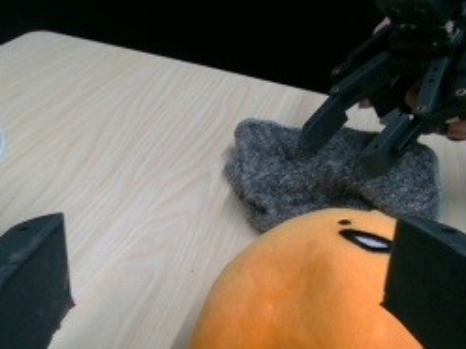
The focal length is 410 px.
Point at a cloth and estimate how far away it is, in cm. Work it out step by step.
Pixel: (286, 184)
Opposite edges: (226, 177), (436, 161)
Span in pixels = √((436 - 226)² + (177 - 161)²) = 211 px
Physical span ≈ 17.3 cm
Depth = focal length · physical span / span in pixels = 410 · 17.3 / 211 = 33.6 cm
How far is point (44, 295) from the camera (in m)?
0.084
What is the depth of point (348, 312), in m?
0.150
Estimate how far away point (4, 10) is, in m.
1.282
